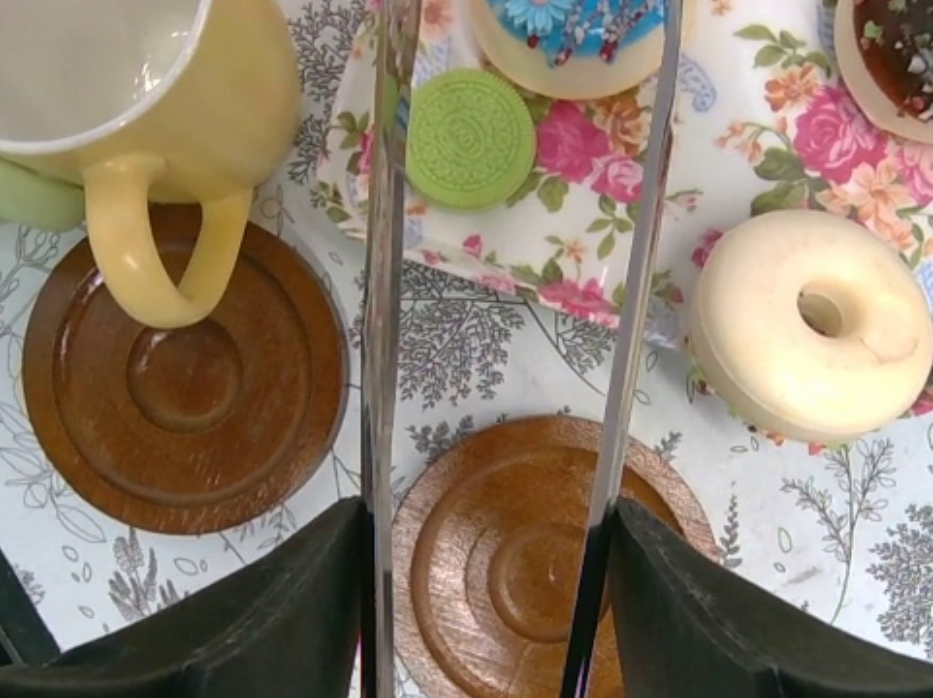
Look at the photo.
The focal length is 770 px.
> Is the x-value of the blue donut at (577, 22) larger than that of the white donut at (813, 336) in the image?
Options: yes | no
no
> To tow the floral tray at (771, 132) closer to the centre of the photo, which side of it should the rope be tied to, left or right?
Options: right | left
left
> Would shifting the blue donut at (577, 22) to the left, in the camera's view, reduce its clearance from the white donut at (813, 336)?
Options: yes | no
no
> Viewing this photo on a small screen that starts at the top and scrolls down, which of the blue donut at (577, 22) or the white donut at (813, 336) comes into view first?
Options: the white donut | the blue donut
the blue donut
